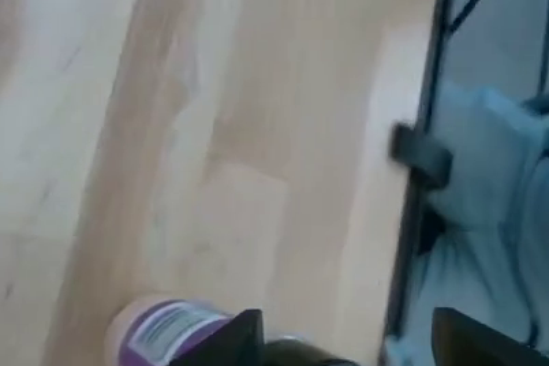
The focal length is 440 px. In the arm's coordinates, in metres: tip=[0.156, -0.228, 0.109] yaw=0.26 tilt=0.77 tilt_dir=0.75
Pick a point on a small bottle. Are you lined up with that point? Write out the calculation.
Small bottle: pixel (161, 324)
Spot straight below the gripper: (161, 286)
Gap right in the picture: about -0.013 m
Gap up in the picture: about -0.011 m
Picture right, in the arm's axes = (cos(yaw), sin(yaw)) = (cos(0.26), sin(0.26)) = (0.966, 0.257)
Picture up, in the arm's axes = (-sin(yaw), cos(yaw)) = (-0.257, 0.966)
Move = gap right * picture right + gap up * picture up = -0.013 * (0.966, 0.257) + (-0.011) * (-0.257, 0.966) = (-0.010, -0.014) m
New position = tip + move = (0.156, -0.228) + (-0.010, -0.014) = (0.146, -0.242) m
Length of the move = sqrt((-0.010)^2 + (-0.014)^2) = 0.017 m
Lined up (within 0.02 m)? 0.017 < 0.02, so yes
